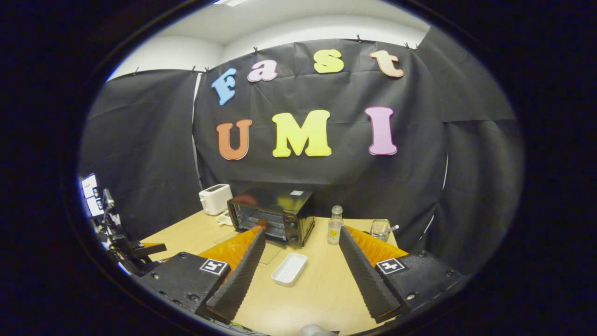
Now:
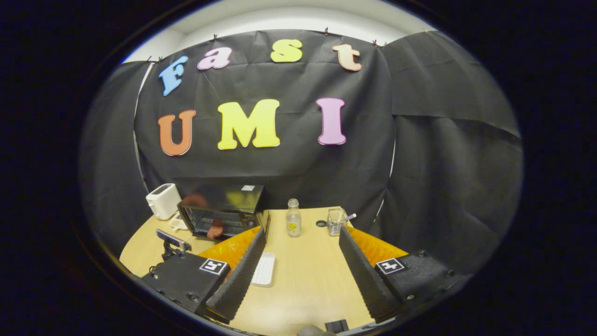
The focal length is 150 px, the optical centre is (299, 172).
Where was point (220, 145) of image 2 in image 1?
[275, 153]
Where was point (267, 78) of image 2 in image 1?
[315, 89]
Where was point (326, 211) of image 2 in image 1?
[371, 221]
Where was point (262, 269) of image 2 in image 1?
[289, 269]
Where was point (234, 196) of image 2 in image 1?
[283, 199]
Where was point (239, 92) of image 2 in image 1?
[291, 103]
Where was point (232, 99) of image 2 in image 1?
[285, 110]
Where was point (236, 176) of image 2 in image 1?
[289, 182]
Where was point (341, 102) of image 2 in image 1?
[390, 111]
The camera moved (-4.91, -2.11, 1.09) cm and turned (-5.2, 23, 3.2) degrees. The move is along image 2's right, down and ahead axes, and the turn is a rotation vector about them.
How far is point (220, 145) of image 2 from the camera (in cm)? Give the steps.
Same point in image 1: (275, 153)
Lens distortion: too large to triangulate
Depth ~ 74.9 cm
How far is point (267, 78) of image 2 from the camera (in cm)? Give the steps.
Same point in image 1: (315, 89)
Lens distortion: too large to triangulate
Depth ~ 68.2 cm
